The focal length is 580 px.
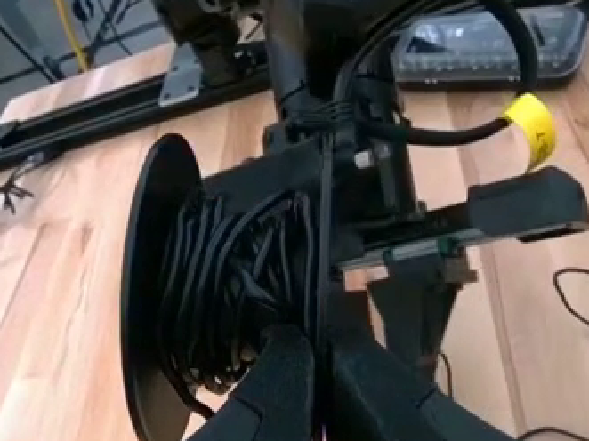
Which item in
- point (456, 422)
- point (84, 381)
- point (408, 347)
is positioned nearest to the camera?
point (456, 422)

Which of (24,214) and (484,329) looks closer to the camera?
(484,329)

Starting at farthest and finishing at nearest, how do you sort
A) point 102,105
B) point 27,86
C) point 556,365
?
point 27,86
point 102,105
point 556,365

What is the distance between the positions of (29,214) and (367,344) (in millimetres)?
640

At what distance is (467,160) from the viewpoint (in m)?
0.476

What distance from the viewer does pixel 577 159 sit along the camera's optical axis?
44.0 centimetres

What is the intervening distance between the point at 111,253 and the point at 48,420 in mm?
170

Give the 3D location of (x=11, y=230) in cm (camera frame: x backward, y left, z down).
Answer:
(-63.9, 32.4, 1.1)

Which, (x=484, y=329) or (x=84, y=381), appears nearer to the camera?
(x=484, y=329)

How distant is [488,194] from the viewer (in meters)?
0.205

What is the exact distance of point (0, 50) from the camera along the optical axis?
3.306m

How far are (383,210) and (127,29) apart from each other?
276.8cm

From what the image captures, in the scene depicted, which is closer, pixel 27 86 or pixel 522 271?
pixel 522 271

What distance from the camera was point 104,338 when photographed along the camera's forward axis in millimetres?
480

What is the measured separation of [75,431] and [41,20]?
2975 mm

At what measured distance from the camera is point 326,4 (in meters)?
0.191

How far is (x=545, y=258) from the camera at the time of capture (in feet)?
1.290

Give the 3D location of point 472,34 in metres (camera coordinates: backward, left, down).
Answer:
(-0.533, -0.157, -0.165)

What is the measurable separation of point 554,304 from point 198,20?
1.385ft

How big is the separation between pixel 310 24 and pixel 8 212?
0.580 metres

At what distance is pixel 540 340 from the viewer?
0.356m

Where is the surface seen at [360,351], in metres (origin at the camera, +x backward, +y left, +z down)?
(-0.090, -0.010, 0.020)

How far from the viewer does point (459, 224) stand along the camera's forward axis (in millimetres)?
213
